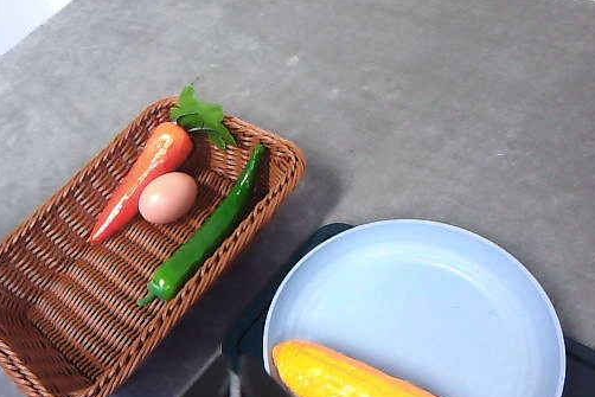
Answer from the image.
- If the camera wanted to lean toward the green chili pepper located at (171, 275), which way would it lean, right or left?
A. right
B. left
- B
- If this photo were printed as a transparency, would the brown wicker basket located at (48, 301) appear on the left or right when viewed face-down?
A. right
B. left
- A
